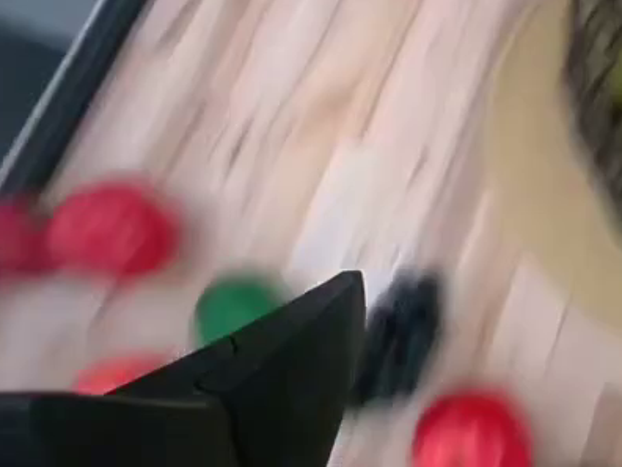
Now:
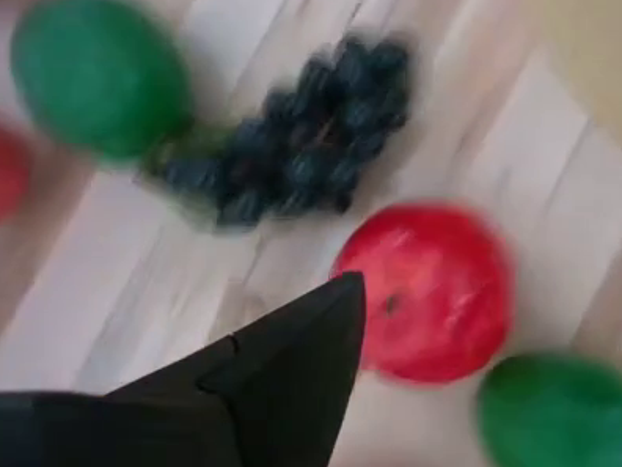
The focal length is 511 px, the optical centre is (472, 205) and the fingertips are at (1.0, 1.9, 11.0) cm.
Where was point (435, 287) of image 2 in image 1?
[478, 448]
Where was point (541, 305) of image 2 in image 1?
[552, 442]
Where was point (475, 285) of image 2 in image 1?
[505, 440]
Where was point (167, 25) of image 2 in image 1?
[271, 282]
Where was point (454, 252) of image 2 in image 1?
[487, 420]
